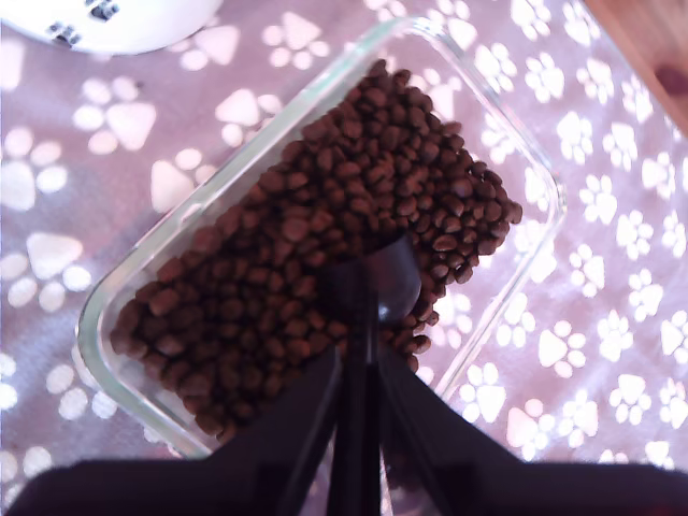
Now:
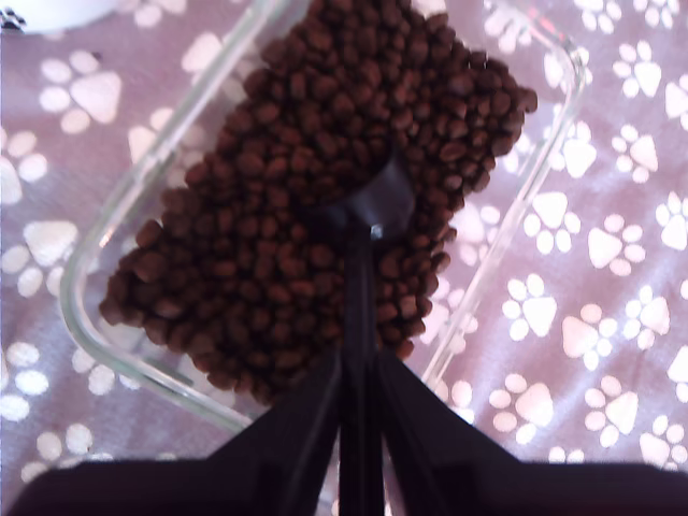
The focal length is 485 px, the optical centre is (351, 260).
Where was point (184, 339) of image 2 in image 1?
[179, 378]
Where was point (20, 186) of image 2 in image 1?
[35, 195]
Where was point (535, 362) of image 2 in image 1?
hidden
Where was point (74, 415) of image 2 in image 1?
[37, 437]
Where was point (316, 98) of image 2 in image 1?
[339, 177]
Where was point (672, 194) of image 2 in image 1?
[613, 311]
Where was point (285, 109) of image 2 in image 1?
[312, 180]
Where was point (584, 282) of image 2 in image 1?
[531, 377]
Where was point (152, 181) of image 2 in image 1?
[189, 225]
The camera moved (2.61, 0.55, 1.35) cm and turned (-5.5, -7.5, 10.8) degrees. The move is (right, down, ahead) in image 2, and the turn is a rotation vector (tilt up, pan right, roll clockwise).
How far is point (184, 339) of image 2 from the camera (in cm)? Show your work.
Match in image 1: (179, 378)
Lens distortion: small
Corrected for the turn = (179, 378) rotated by (5.5, 7.5, -10.8) degrees = (269, 349)
Shift in x = 269 − 184 = 85 px
Pixels from centre = 269 − 351 = -82 px
Depth = (focal length × move right − pixels from centre × move ahead) / shift = (485 × 2.61 − (-82) × 1.35) / 85 = (1265.85 − (-110.7)) / 85 = 1376.55 / 85 = 16.2 cm
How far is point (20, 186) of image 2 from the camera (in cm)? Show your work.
Match in image 1: (35, 195)
Lens distortion: small
Corrected for the turn = (35, 195) rotated by (5.5, 7.5, -10.8) degrees = (105, 205)
Shift in x = 105 − 20 = 85 px
Pixels from centre = 105 − 351 = -246 px
Depth = (focal length × move right − pixels from centre × move ahead) / shift = (485 × 2.61 − (-246) × 1.35) / 85 = (1265.85 − (-332.1)) / 85 = 1597.95 / 85 = 18.8 cm
